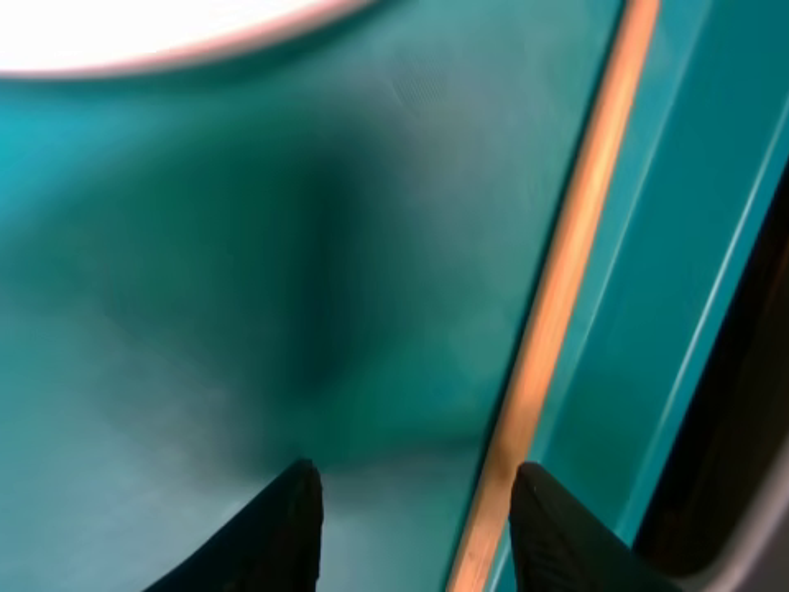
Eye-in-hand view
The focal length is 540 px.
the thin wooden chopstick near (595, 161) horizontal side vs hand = right
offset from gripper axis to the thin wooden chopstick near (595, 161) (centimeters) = right: 3 and up: 5
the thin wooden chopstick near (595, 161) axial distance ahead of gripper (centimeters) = 3
